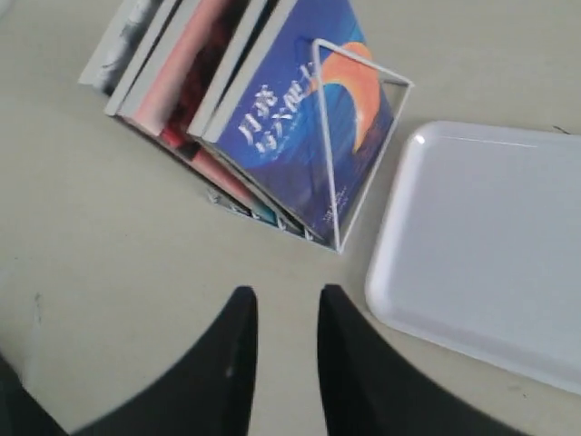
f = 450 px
What's the spatial distance between the orange crescent @ 365,88 and the point at 371,292?
approx 17.6 centimetres
Find out if the point at 76,194 is farther than 100 centimetres from the camera
No.
Which of these is closer to the viewer: the orange crescent @ 365,88 or the point at 60,354?
Pretty sure it's the orange crescent @ 365,88.
